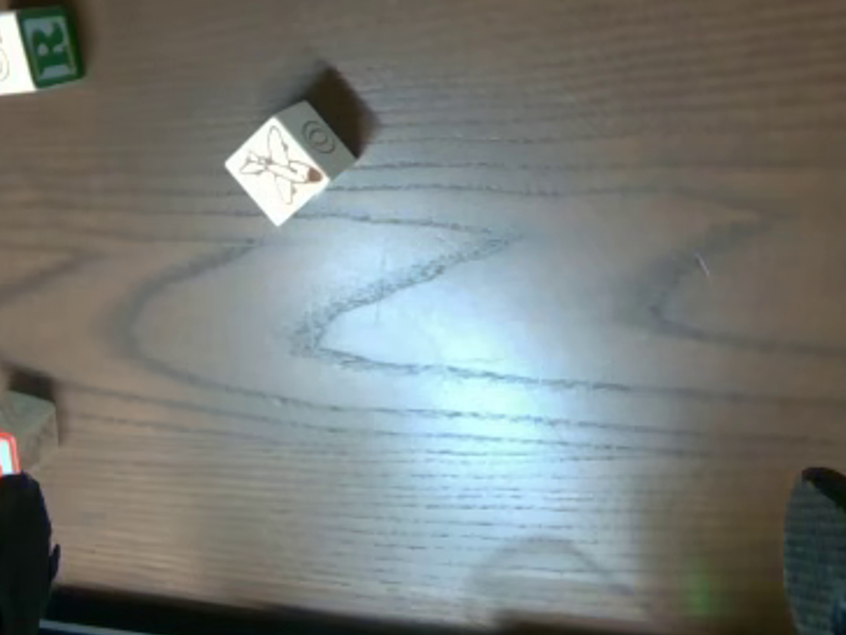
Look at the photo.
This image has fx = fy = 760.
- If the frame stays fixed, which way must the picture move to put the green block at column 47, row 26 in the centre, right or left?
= right
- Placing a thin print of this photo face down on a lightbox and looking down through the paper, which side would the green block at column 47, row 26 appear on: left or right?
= right
